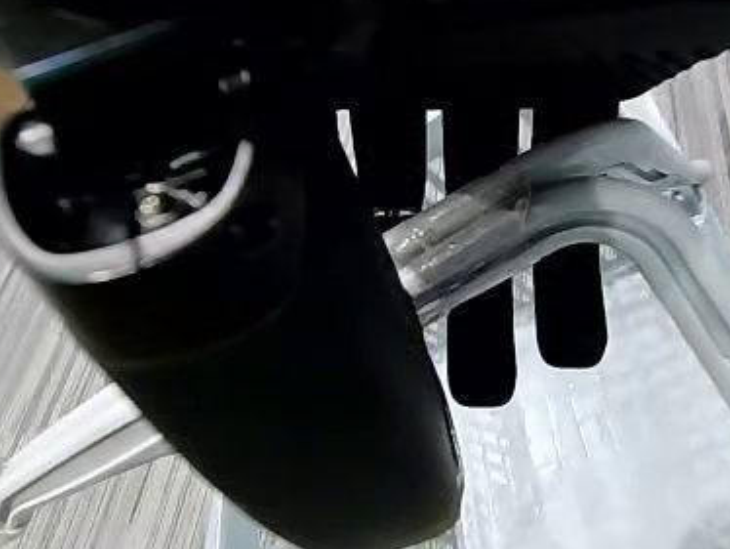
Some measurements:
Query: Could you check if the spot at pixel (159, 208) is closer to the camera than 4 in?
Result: Yep
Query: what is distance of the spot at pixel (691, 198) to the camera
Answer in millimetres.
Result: 91 mm
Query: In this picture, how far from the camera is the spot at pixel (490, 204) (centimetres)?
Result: 8.7 cm
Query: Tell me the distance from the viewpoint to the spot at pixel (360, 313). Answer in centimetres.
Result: 6.3 cm
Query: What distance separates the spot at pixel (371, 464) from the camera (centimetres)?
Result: 7.2 cm
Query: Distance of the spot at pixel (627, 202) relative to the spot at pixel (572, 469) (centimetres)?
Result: 30.4 cm
